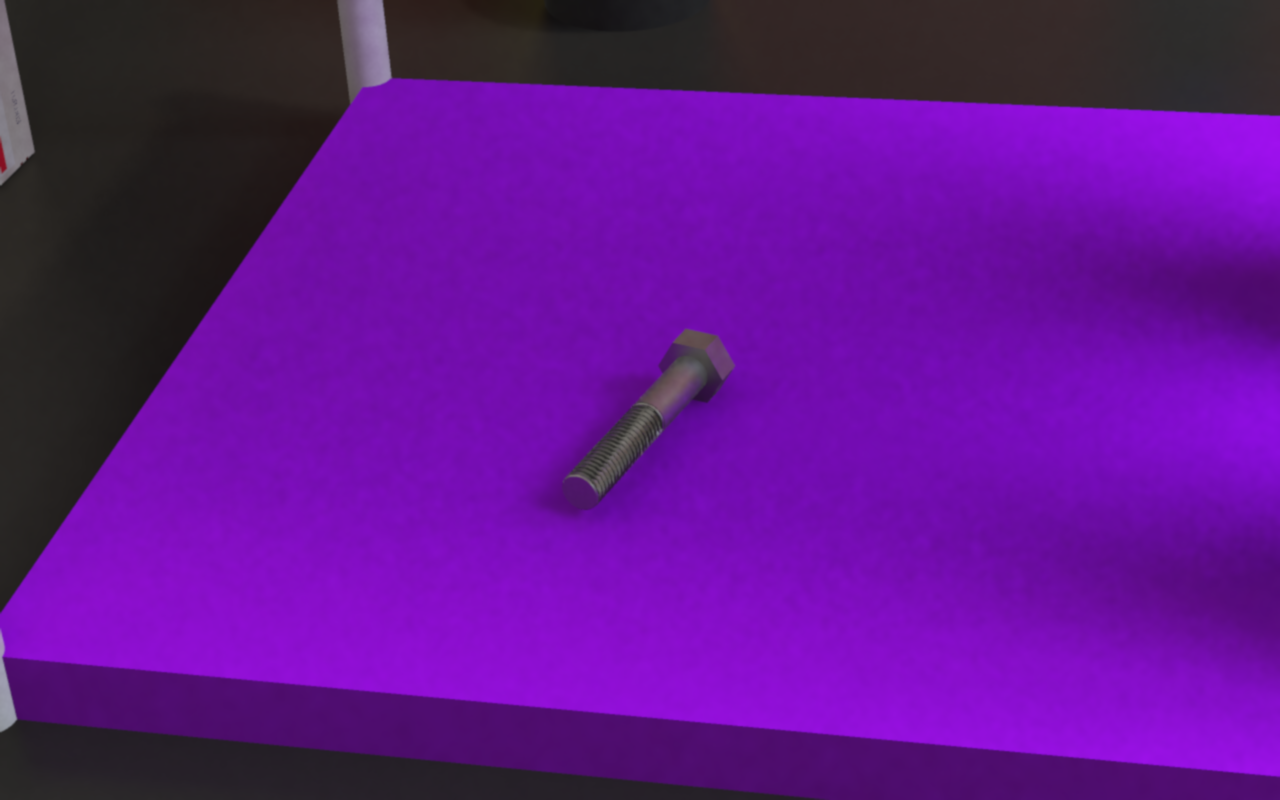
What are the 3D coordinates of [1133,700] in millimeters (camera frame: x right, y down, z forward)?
(82, 50, 426)

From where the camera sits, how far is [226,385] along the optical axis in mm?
527

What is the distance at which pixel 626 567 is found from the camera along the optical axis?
1.528 feet

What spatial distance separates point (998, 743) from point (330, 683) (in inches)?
4.52

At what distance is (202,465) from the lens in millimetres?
502

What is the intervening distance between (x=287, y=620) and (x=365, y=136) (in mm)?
195

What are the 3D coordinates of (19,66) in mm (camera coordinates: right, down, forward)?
(-171, -92, 703)

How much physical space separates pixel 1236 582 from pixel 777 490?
87 mm

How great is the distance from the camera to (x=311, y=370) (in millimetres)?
530

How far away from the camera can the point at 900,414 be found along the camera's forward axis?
50.4 centimetres

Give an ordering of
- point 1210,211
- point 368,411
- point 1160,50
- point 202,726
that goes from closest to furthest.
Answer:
point 202,726 → point 368,411 → point 1210,211 → point 1160,50

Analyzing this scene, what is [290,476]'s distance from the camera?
49.7 cm

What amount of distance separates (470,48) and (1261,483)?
295mm

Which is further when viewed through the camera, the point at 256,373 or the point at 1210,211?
the point at 1210,211

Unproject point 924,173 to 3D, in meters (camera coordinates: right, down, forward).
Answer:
(0.066, -0.052, 0.590)

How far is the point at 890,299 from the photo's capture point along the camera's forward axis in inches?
21.35

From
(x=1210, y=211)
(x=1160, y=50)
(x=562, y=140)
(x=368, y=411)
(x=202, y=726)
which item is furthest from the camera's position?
(x=1160, y=50)

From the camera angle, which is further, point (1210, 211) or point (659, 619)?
point (1210, 211)

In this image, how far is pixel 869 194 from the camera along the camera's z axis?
0.583 m

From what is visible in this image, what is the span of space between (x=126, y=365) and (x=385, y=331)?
2.50 inches

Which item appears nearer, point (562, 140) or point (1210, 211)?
point (1210, 211)

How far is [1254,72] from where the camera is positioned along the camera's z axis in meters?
0.658

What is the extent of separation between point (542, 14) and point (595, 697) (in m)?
0.322
